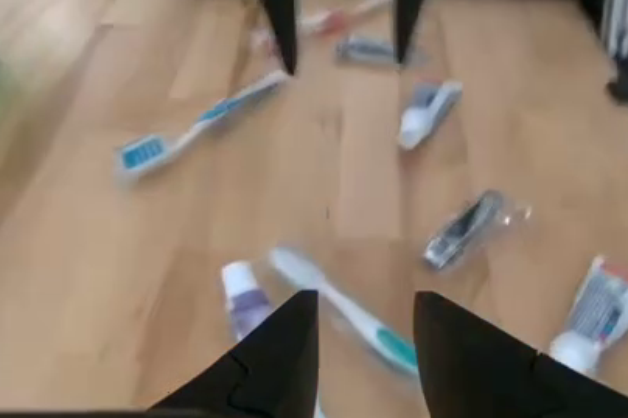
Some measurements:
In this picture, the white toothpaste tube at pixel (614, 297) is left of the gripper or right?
right
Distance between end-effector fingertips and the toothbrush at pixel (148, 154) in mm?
264 millimetres
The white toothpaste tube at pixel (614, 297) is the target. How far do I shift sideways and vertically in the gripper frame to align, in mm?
right 150 millimetres, down 74 millimetres
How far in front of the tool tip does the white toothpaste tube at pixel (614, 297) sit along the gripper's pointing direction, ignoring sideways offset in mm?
151 millimetres
